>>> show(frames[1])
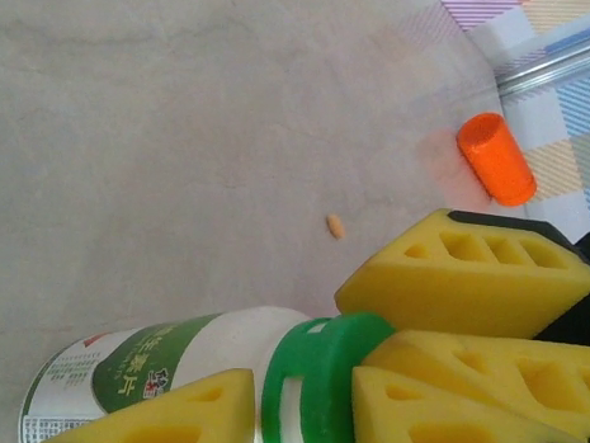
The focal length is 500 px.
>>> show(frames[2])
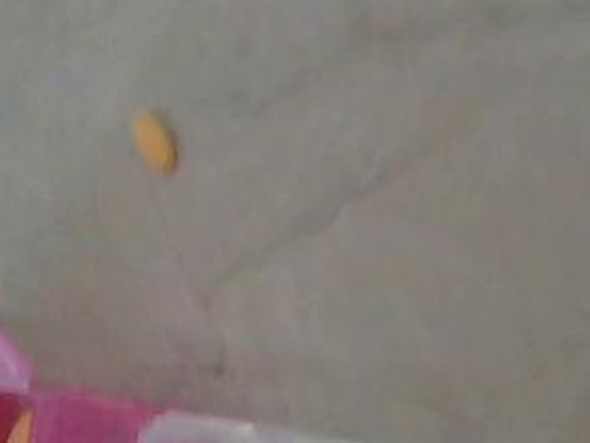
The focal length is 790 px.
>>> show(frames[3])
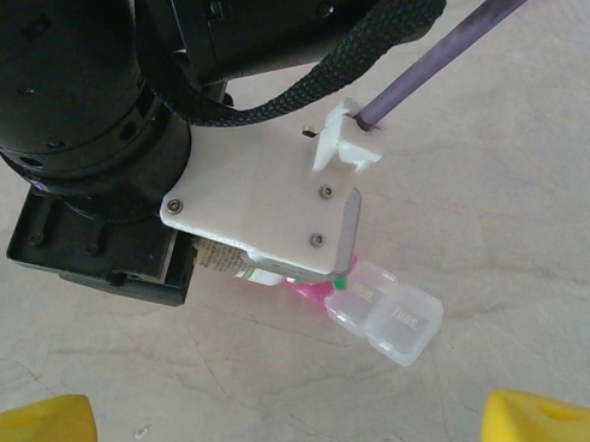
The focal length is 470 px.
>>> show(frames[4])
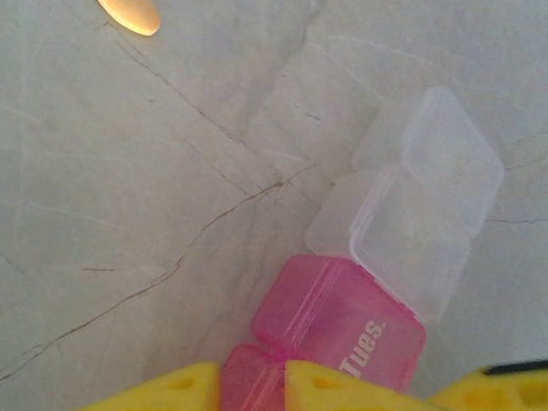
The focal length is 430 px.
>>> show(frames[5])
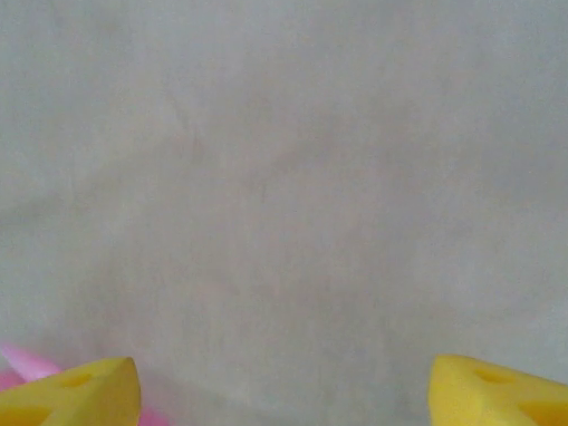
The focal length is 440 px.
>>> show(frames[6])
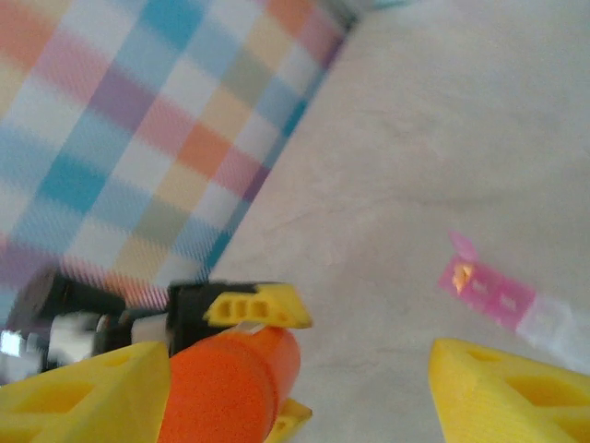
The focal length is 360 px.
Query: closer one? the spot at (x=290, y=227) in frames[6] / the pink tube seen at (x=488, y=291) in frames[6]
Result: The pink tube seen at (x=488, y=291) in frames[6]
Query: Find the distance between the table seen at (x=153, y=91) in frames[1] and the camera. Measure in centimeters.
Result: ~21.4 cm
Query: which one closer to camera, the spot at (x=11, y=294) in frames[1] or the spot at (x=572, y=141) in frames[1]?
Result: The spot at (x=11, y=294) in frames[1]
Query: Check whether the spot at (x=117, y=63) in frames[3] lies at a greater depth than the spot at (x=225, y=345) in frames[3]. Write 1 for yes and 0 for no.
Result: 0
